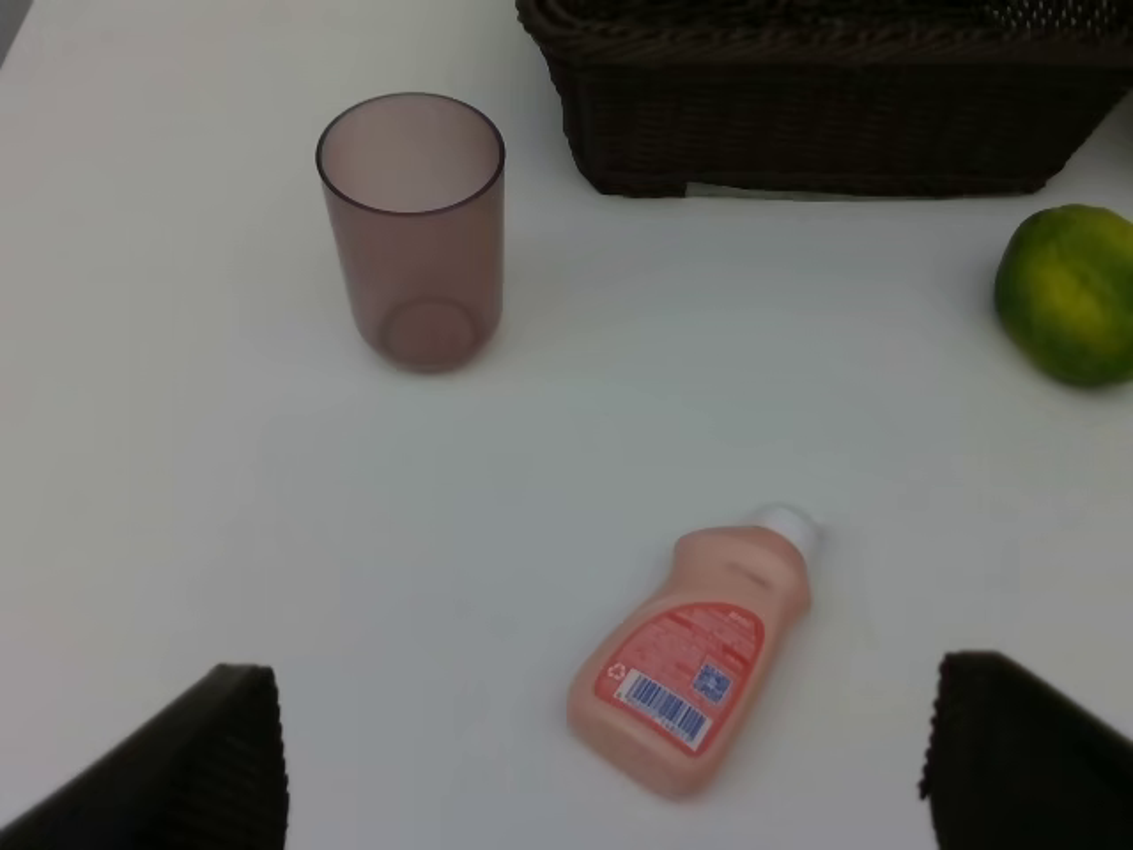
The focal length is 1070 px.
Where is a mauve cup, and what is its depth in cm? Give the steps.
Position in the image: (411, 163)
Edges: (410, 94), (410, 369)
Size in pixels = 369 - 94 = 275 px
True size ~ 11.1 cm
Distance from the camera = focal length * true size / size in pixels = 1070 * 11.1 / 275 = 43.2 cm
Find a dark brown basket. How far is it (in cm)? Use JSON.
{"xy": [930, 98], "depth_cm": 47.3}
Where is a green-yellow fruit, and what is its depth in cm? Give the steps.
Position in the image: (1064, 282)
Edges: (1063, 208), (1063, 379)
Size in pixels = 379 - 208 = 171 px
True size ~ 7.4 cm
Distance from the camera = focal length * true size / size in pixels = 1070 * 7.4 / 171 = 46.3 cm
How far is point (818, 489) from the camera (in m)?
0.44
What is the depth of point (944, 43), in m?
0.45
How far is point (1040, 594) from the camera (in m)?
0.42
